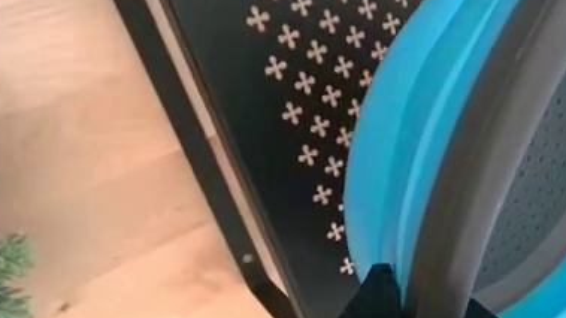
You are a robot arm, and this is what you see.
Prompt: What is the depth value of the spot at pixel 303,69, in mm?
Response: 166 mm.

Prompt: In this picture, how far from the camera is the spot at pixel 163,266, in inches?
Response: 11.7 in, roughly.

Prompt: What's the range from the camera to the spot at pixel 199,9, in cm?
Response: Depth: 15.2 cm.

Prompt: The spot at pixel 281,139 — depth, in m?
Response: Estimated at 0.167 m.

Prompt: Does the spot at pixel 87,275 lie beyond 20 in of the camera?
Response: nope

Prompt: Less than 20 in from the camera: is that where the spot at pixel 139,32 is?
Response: yep

